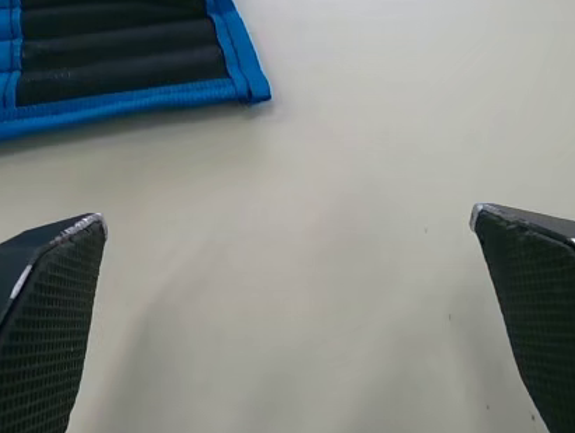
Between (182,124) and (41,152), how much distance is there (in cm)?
4.3

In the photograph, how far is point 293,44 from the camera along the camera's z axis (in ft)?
0.598

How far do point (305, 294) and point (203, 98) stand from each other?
2.74 inches

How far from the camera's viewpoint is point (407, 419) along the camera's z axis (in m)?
0.113

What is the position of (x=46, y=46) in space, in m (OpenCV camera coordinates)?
(-0.081, -0.057, 0.174)

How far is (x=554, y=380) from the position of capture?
0.271ft

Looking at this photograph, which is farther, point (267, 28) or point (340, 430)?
point (267, 28)

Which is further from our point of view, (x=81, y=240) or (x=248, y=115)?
(x=248, y=115)

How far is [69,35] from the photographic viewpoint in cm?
17.8

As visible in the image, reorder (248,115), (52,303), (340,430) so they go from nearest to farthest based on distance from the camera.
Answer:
(52,303), (340,430), (248,115)

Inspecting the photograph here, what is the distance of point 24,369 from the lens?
0.209 feet

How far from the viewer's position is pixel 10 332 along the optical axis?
0.198 ft

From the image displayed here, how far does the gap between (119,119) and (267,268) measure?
0.069 metres

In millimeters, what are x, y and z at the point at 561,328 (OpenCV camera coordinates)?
(37, 15, 79)

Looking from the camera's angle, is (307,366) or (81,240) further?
(307,366)

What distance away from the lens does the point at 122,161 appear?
0.507 ft

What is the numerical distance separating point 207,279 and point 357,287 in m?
0.035

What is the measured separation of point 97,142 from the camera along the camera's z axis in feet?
0.521

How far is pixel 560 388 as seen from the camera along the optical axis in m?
0.081

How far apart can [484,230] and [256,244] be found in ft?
0.185

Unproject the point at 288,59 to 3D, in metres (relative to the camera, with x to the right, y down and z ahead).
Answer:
(0.000, -0.051, 0.178)

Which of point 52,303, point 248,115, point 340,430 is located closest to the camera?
point 52,303

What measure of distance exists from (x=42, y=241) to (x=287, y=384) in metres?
0.063
